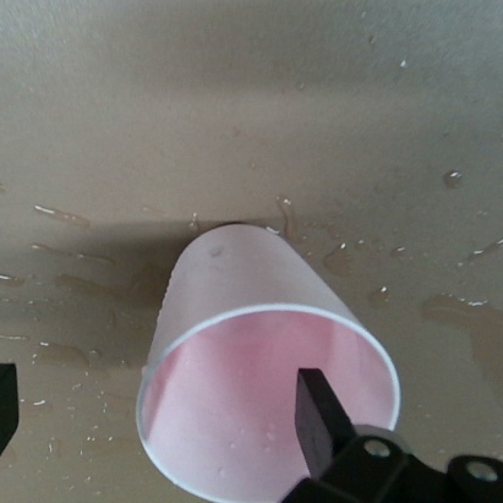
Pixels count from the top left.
Distance from the fingertips to the cup near (217,392): 35mm.
